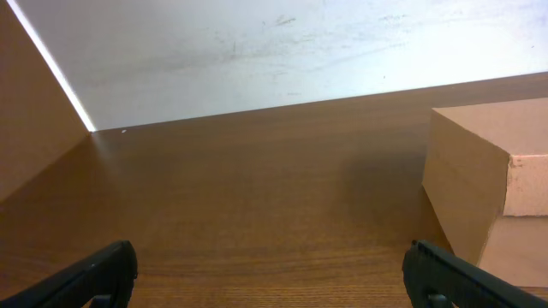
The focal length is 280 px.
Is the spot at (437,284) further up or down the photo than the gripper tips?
Down.
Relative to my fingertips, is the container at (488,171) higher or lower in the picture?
Higher.
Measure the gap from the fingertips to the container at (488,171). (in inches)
7 inches.
